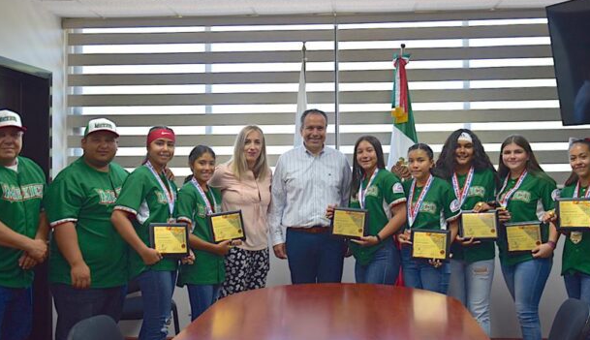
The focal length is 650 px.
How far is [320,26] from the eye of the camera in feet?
18.9

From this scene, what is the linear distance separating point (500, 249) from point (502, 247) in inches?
1.4

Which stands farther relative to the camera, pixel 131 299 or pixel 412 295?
pixel 131 299

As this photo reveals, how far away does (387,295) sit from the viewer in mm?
3162

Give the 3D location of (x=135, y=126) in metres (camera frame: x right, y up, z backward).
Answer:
(-1.40, 0.38, -5.82)

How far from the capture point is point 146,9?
5572 mm

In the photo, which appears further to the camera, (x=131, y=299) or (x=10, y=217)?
(x=131, y=299)

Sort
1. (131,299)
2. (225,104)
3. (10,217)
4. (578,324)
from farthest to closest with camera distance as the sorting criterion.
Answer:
(225,104) > (131,299) > (10,217) > (578,324)

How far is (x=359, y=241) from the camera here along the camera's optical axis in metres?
4.05

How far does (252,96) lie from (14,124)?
257cm

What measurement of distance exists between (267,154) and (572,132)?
8.57ft

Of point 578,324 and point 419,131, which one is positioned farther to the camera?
point 419,131

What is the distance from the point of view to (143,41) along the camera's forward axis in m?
5.85

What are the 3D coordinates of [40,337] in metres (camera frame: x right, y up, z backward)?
(-2.08, -1.37, -5.41)

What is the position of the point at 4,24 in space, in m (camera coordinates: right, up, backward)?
(-2.14, 1.07, -4.94)

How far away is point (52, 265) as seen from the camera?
3628 mm

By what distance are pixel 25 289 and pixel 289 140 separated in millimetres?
2679

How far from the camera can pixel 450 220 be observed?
412cm

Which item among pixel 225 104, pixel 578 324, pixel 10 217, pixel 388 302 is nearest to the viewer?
pixel 578 324

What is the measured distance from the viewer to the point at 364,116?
568 centimetres

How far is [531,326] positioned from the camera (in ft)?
12.9

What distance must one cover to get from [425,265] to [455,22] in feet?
8.34

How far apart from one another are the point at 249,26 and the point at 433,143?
1.91m
